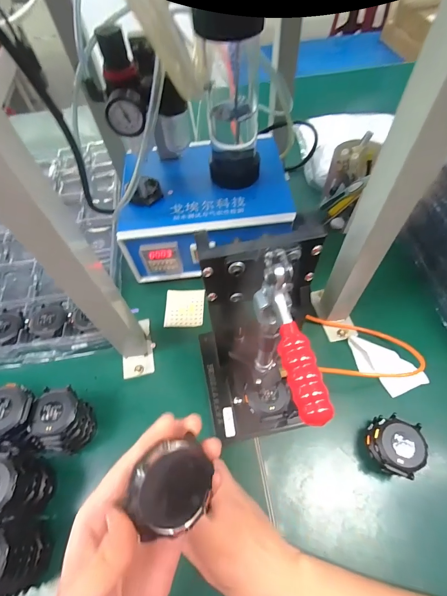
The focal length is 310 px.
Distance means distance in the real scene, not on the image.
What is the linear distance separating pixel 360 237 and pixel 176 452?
0.243 m

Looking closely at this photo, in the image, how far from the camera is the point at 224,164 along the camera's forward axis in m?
0.407

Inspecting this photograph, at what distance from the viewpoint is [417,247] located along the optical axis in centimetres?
45.4

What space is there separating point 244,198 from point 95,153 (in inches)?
15.51

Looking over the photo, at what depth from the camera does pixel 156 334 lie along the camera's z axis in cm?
43.5

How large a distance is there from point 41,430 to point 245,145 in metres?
0.395

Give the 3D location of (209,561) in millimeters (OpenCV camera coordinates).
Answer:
(-12, 223, 264)

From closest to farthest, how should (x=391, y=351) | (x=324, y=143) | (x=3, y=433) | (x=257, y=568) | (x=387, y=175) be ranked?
1. (x=387, y=175)
2. (x=257, y=568)
3. (x=3, y=433)
4. (x=391, y=351)
5. (x=324, y=143)

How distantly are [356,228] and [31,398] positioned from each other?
14.47 inches

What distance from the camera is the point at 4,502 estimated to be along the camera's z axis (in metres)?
0.270

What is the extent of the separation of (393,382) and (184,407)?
26.0 cm

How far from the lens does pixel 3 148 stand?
17.2cm

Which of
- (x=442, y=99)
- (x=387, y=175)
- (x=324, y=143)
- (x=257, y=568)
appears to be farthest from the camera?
(x=324, y=143)

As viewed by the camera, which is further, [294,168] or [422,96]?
[294,168]

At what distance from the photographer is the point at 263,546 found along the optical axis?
27.3cm

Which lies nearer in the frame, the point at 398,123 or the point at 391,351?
the point at 398,123

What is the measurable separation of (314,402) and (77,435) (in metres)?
0.279

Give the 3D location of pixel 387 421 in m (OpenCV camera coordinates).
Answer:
(0.170, 0.128, 0.323)

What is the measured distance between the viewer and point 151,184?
1.357 ft

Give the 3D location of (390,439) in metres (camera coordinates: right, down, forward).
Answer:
(0.167, 0.142, 0.312)

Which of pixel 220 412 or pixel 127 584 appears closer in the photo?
pixel 127 584

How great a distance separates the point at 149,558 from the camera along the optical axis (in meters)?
0.189

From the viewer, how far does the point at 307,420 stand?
0.177 meters
